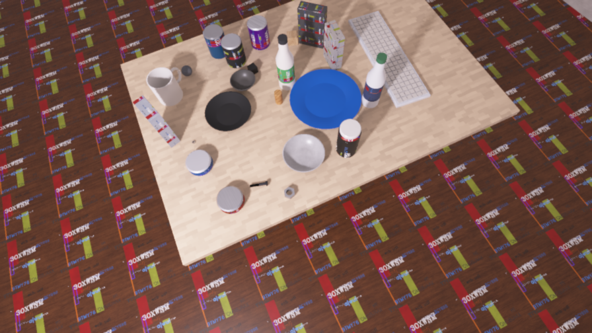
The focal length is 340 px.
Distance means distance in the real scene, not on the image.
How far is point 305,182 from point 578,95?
2034mm

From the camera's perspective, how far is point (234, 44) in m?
1.21

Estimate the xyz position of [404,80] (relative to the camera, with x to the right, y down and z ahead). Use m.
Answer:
(0.391, -0.308, 1.228)

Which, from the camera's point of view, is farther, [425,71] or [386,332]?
[386,332]

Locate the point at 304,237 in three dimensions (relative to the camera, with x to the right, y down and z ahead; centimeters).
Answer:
(4.8, 38.0, 182.7)

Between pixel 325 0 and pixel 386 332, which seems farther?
pixel 386 332

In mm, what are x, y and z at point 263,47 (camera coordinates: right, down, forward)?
(-124, -458, 1319)

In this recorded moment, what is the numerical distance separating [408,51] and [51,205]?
2.05 metres

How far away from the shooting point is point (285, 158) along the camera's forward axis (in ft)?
3.66

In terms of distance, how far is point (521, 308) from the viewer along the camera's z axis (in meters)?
1.65

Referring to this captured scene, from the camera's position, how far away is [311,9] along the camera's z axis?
3.865 ft

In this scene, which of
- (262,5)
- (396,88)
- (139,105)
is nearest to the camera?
(139,105)

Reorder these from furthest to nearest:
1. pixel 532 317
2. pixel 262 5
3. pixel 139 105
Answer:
pixel 262 5 → pixel 532 317 → pixel 139 105

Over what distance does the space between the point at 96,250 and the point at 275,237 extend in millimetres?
976

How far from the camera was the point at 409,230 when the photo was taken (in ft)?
5.96

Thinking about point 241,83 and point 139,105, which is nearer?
point 139,105

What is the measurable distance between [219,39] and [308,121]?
44.7 centimetres

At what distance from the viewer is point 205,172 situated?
112.1 cm

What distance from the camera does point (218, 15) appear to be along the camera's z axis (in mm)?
2488

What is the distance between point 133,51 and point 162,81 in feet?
4.60

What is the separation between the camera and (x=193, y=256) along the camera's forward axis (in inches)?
40.54

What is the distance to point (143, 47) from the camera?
94.44 inches

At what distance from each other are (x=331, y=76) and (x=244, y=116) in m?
0.35
